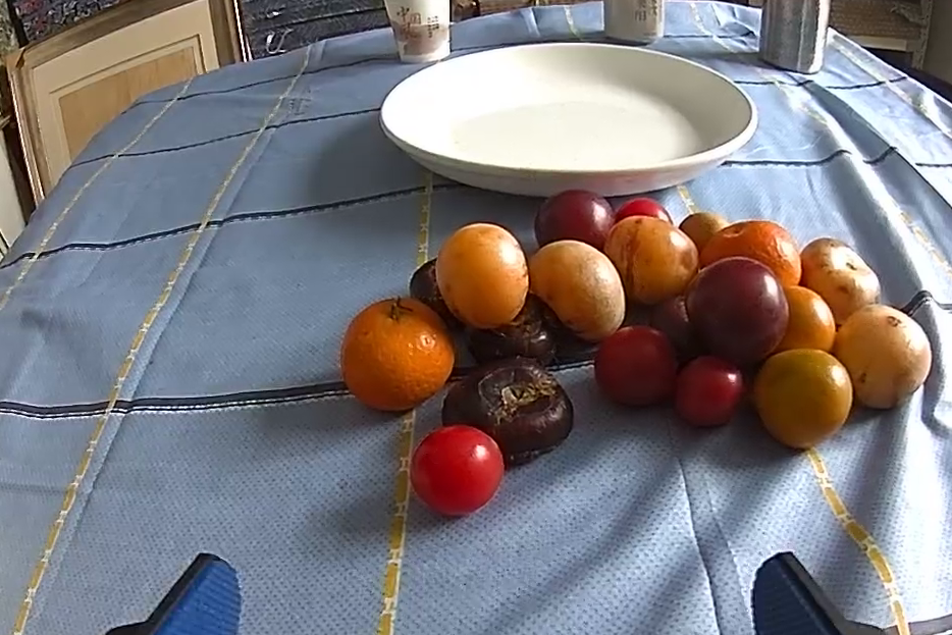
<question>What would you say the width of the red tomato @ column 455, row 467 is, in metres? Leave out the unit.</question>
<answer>0.031</answer>
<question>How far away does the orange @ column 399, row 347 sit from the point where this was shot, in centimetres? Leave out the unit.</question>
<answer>23.7</answer>
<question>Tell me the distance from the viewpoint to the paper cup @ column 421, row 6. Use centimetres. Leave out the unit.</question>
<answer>54.3</answer>
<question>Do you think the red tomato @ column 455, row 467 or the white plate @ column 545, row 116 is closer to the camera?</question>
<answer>red tomato</answer>
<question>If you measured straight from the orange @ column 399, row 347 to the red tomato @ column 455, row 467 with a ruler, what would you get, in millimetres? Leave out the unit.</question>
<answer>58</answer>
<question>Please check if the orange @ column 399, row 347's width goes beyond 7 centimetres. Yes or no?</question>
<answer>No</answer>
